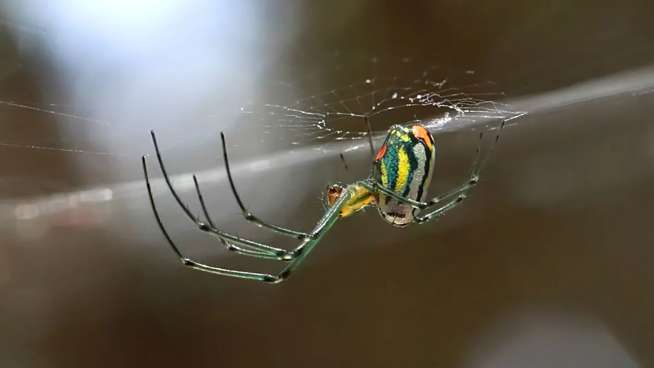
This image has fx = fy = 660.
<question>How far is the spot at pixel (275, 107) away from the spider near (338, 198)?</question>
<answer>approx. 23 millimetres</answer>
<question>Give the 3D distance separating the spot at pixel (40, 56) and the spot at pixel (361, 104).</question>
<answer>approx. 30 millimetres</answer>
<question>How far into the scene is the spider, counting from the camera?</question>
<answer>approx. 42 millimetres</answer>
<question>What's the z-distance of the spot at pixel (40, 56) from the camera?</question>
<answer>approx. 61 millimetres</answer>
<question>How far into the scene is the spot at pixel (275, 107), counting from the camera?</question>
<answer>approx. 63 millimetres</answer>
